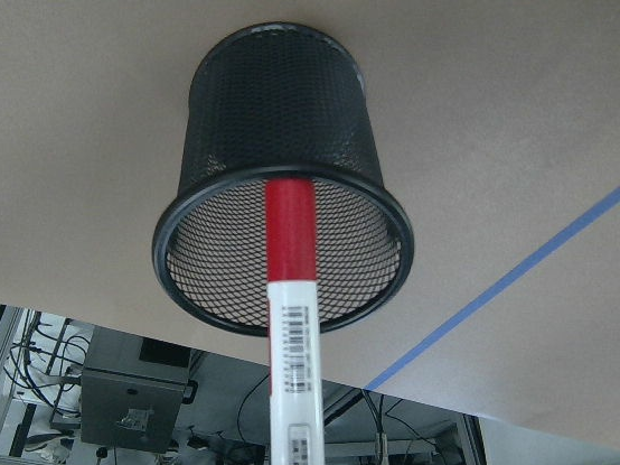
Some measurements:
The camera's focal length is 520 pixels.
### The length of the barcode label seen at (296, 316) is what?
A: 23 millimetres B: 13 millimetres
A

